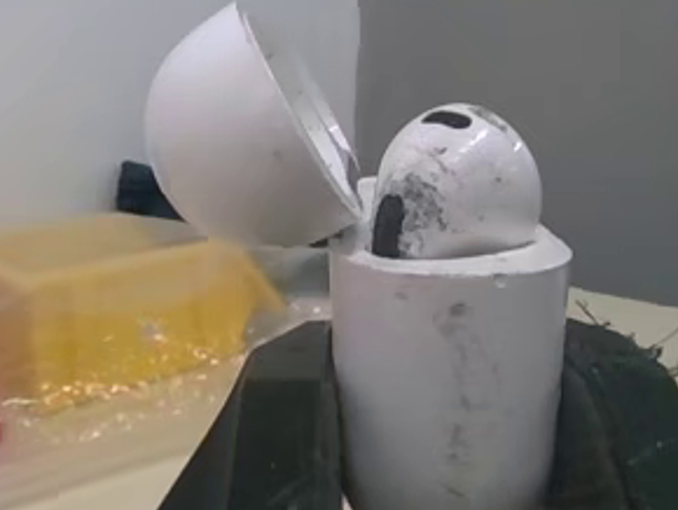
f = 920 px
### What depth would a depth sensor at the camera report for the yellow box at [90, 302]?
a. 503 mm b. 297 mm
a

### Distance of the open earbud case at [450, 389] from the lens?
a. 25 mm b. 74 mm c. 43 mm d. 127 mm
b

### What's the distance to the surface at [461, 279] from the camera position?
a. 27 mm b. 71 mm c. 117 mm d. 44 mm
b

### Am I right that the surface at [534, 359] is closer to the camera than the surface at [29, 433], or not?
a. Yes b. No
a

### How far into the scene is the surface at [64, 401], counting from the camera?
a. 310 mm b. 981 mm c. 668 mm d. 455 mm
d

### If I'm looking through this camera, how far away is the surface at [349, 211]?
a. 78 mm b. 120 mm c. 50 mm d. 33 mm
a

### What distance separates the yellow box at [90, 302] from the open earbud case at [450, 389]?
a. 655 mm b. 218 mm c. 454 mm d. 315 mm
c

